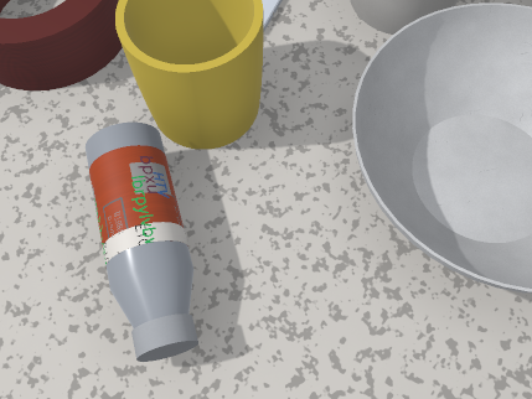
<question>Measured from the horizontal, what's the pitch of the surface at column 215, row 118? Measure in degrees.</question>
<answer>87°</answer>
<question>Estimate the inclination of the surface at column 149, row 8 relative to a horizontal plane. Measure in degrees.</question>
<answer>89°</answer>
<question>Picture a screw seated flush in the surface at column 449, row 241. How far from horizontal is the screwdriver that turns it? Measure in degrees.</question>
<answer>48°</answer>
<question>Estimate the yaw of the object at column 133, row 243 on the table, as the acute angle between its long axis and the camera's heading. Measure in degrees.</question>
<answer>15°</answer>
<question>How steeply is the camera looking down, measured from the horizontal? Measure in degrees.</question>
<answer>67°</answer>
